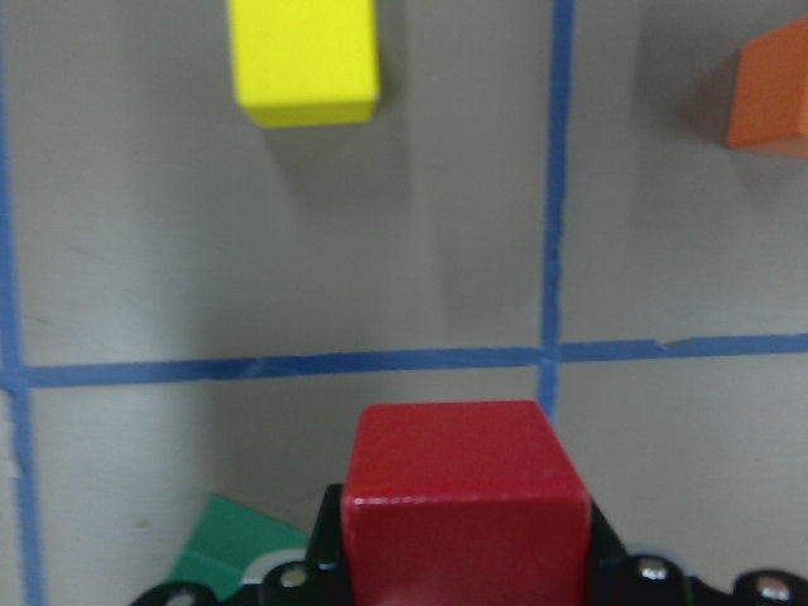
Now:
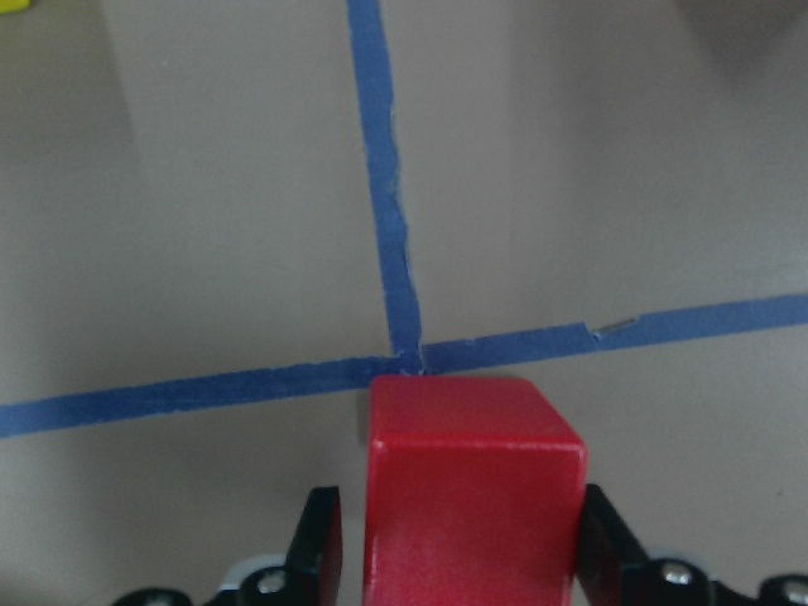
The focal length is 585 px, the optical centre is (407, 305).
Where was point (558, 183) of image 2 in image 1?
[650, 254]
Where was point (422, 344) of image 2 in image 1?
[558, 342]
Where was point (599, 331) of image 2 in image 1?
[664, 345]
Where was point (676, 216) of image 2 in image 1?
[715, 280]
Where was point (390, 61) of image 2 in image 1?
[564, 173]
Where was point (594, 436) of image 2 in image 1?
[653, 411]
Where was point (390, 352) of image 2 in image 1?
[540, 346]
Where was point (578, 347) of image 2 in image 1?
[650, 354]
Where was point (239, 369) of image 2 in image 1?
[446, 347]
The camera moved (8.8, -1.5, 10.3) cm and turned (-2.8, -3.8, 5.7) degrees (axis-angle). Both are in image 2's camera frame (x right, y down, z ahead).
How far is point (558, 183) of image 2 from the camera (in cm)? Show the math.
Match in image 1: (650, 254)
Lens distortion: small
With the camera's turn undone = (650, 254) rotated by (2.8, 3.8, -5.7) degrees = (691, 196)
Shift in x = 691 - 558 = 133 px
Pixels from centre = 691 - 407 = 284 px
Depth = (focal length * move right - pixels from centre * move ahead) / shift = (585 * 8.8 - 284 * 10.3) / 133 = (5148 - 2925.2) / 133 = 2222.8 / 133 = 16.7 cm
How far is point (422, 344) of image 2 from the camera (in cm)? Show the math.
Match in image 1: (558, 342)
Lens distortion: small
With the camera's turn undone = (558, 342) rotated by (2.8, 3.8, -5.7) degrees = (601, 296)
Shift in x = 601 - 422 = 179 px
Pixels from centre = 601 - 407 = 194 px
Depth = (focal length * move right - pixels from centre * move ahead) / shift = (585 * 8.8 - 194 * 10.3) / 179 = (5148 - 1998.2) / 179 = 3149.8 / 179 = 17.6 cm
